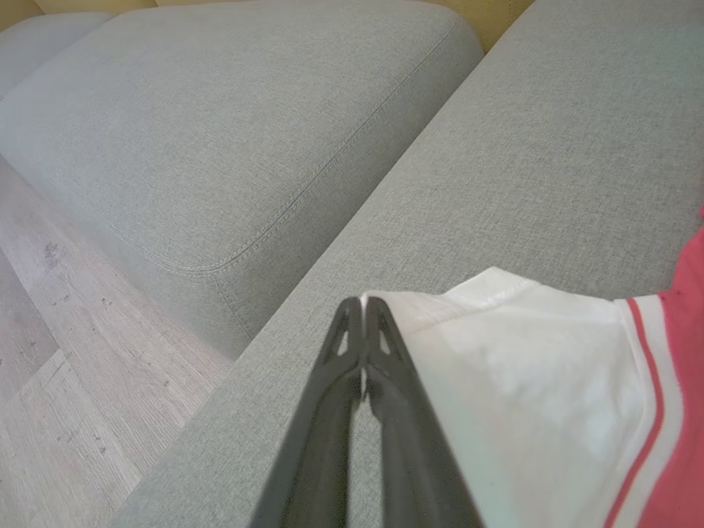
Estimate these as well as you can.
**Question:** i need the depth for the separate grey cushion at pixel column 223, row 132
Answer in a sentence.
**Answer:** I'd estimate 439 mm.

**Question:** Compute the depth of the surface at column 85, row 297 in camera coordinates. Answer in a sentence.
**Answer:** The surface at column 85, row 297 sits about 915 mm away.

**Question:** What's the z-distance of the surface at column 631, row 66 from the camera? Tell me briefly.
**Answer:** Estimated at 282 mm.

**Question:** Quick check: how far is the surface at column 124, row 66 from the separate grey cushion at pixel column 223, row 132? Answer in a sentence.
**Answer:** They're about 423 mm apart.

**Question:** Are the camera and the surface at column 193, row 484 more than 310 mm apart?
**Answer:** no

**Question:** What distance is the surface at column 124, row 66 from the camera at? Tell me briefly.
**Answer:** Roughly 681 mm from the viewpoint.

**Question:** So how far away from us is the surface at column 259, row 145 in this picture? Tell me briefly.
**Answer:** Estimated at 411 mm.

